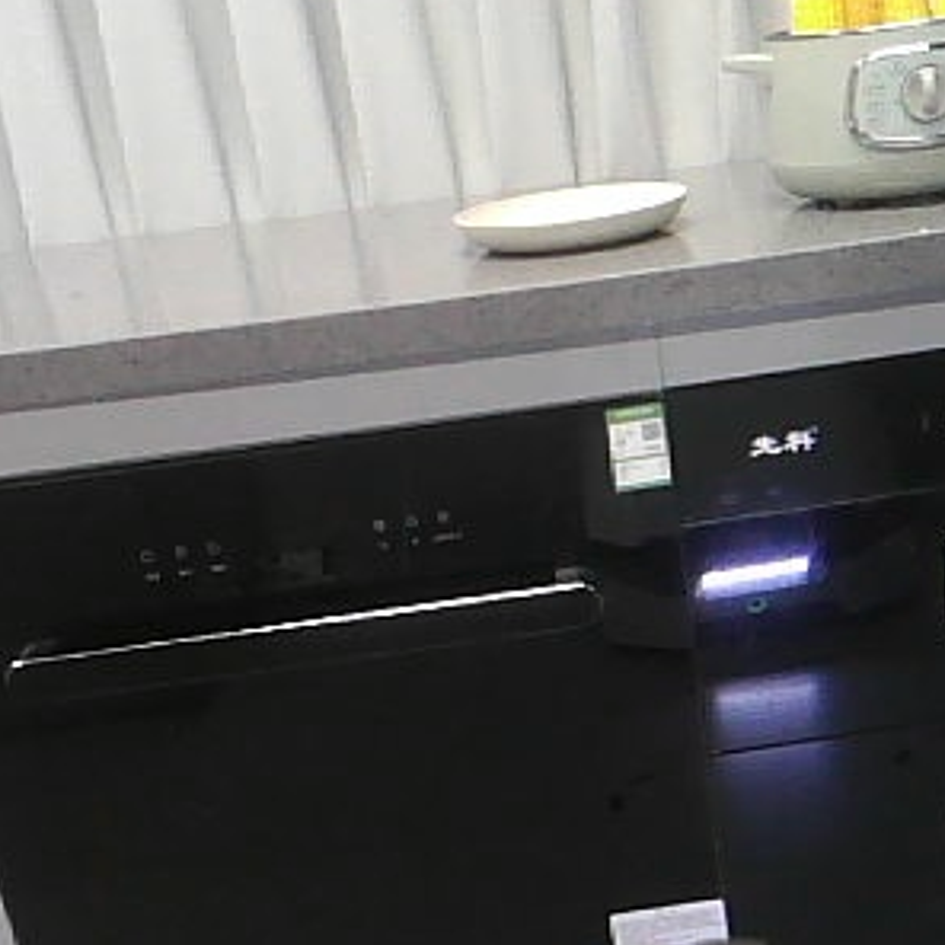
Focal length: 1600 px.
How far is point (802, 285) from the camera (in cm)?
115.8
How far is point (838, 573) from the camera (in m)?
1.262
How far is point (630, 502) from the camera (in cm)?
122.3
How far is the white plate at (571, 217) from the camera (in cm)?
126.1
